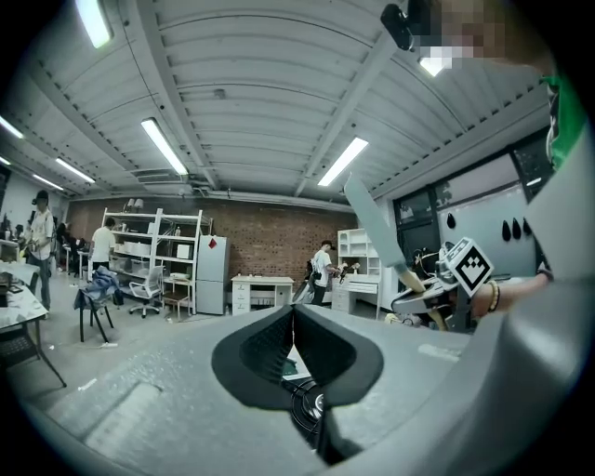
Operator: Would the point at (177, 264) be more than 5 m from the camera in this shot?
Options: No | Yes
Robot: No
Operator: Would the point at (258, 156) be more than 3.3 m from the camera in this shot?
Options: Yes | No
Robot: No
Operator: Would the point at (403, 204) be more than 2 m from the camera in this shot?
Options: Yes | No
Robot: Yes
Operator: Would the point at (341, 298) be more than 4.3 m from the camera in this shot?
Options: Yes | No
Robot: No
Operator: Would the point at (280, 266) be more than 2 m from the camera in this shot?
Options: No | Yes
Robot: Yes
